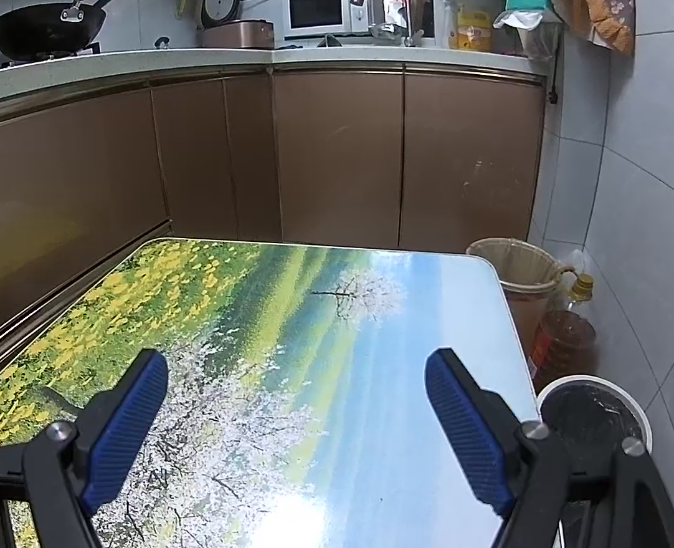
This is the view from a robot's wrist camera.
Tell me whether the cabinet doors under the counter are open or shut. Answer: The cabinet doors are shut.
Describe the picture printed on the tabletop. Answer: It shows a painted landscape with white blossoming trees, yellow flowers, green bands and blue areas.
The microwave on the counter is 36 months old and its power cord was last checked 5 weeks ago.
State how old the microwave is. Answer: 36 months
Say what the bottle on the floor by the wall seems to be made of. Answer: It seems to be made of clear plastic.
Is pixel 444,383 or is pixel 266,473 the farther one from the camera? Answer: pixel 266,473
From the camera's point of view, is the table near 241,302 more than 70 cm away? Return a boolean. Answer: false
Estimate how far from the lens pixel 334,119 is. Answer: about 119 cm
